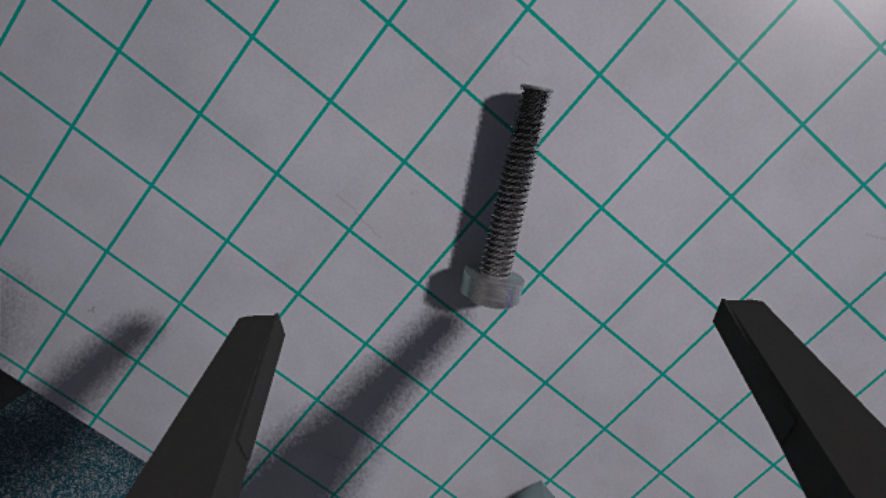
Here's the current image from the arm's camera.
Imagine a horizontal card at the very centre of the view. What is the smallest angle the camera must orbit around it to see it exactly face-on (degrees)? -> 16 degrees
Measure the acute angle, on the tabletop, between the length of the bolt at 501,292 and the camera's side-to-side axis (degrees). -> 79 degrees
